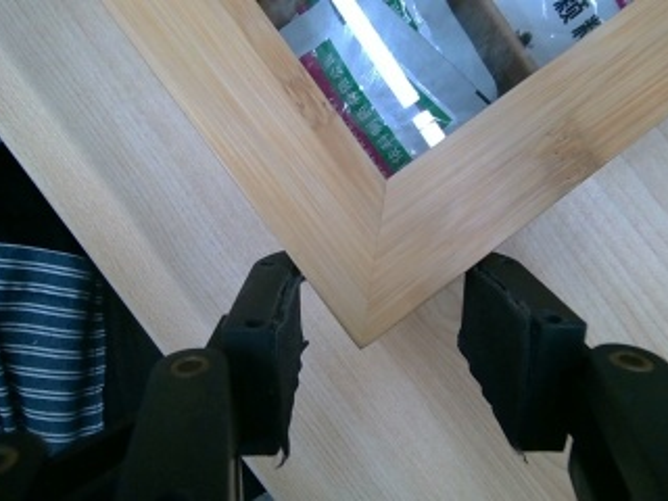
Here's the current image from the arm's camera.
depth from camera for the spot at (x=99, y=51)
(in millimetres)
about 195mm
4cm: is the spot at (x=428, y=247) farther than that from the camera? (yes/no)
yes
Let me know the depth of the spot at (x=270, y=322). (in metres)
about 0.074m
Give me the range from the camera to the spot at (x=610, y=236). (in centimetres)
about 19.6cm
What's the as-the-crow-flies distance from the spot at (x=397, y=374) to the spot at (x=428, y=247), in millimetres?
about 126mm
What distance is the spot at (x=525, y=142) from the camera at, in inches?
about 3.5in
